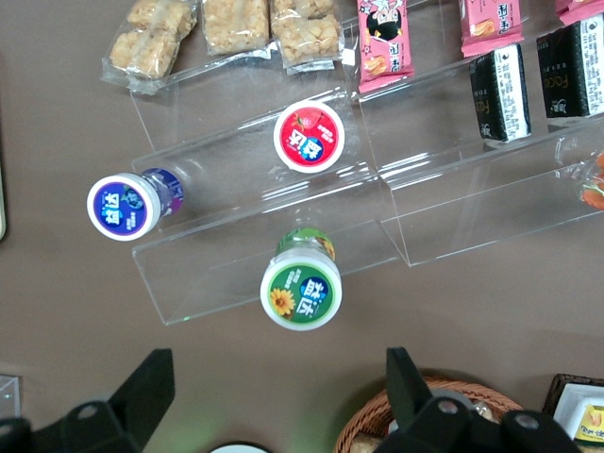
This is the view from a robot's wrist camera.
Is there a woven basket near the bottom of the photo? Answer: Yes, a brown woven basket is partly visible at the bottom.
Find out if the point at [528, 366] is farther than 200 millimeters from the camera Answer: yes
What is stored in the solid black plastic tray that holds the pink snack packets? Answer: The tray with the pink packets is clear, not solid black.
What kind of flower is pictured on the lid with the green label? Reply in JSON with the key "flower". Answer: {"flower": "sunflower"}
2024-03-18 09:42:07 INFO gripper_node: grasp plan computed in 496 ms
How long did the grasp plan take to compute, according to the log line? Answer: The grasp plan took 496 ms to compute.
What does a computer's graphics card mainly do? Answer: It mainly renders the images and video that are shown on the screen.
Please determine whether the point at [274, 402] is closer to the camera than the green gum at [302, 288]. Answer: no
